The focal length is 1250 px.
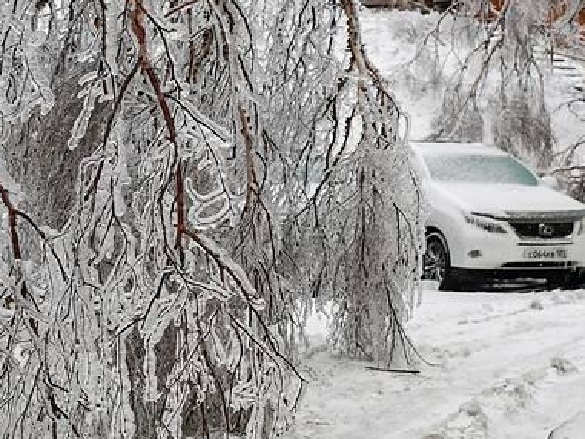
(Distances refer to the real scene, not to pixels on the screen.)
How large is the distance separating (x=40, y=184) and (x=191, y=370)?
3.40 meters

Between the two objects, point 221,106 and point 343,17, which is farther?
point 343,17

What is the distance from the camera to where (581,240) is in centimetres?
1462

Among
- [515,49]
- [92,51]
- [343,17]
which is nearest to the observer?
[92,51]

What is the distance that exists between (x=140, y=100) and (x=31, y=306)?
556 mm

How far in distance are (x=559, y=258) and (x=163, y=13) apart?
11.5 meters

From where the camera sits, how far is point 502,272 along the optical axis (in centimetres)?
1437

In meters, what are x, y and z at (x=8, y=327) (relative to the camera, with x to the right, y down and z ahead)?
(-0.63, 0.24, 2.75)

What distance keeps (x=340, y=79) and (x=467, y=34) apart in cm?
1236

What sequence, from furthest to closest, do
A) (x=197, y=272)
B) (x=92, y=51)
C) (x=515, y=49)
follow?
(x=515, y=49) > (x=92, y=51) > (x=197, y=272)

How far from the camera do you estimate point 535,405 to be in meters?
8.88

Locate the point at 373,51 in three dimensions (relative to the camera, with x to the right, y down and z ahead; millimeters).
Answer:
(2198, -4564, 34087)

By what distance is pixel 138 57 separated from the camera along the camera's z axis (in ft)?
9.47

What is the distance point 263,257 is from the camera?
4.64 meters

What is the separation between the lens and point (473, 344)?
11112 millimetres

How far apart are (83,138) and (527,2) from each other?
12.0 metres

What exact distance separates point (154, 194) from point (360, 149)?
4.18m

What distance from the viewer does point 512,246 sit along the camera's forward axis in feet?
46.5

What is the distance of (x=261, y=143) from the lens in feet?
15.2

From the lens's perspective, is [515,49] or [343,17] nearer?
[343,17]

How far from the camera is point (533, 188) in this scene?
15168 mm

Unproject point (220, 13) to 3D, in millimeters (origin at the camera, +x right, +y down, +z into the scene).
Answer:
(-229, -653, 3955)
